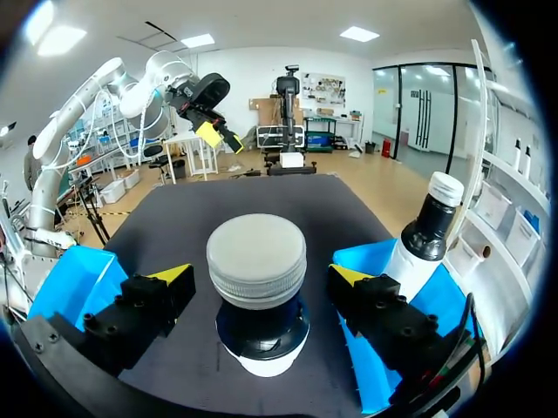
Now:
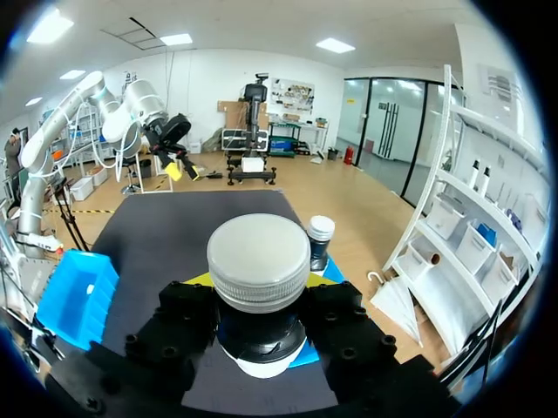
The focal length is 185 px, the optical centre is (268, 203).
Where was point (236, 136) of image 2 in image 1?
[272, 133]
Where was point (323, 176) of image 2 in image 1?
[362, 170]
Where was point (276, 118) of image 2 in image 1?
[310, 113]
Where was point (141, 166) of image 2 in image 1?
[175, 167]
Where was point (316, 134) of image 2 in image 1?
[351, 127]
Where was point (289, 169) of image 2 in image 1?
[329, 164]
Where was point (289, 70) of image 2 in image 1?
[317, 64]
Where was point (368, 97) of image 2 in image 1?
[399, 86]
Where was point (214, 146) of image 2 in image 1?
[249, 145]
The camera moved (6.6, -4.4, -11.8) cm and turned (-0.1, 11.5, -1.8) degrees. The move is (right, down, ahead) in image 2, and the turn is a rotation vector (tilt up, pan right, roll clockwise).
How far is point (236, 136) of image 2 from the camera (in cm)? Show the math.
Match in image 1: (272, 133)
Lens distortion: small
With the camera's turn undone = (272, 133) rotated by (0.1, -11.5, 1.8) degrees = (237, 131)
Parallax in y = 131 − 136 = -5 px, too small to triangulate
Depth by eye ≈ 338.4 cm
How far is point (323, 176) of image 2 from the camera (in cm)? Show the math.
Match in image 1: (362, 170)
Lens distortion: too large to triangulate
Depth by eye ≈ 316.0 cm
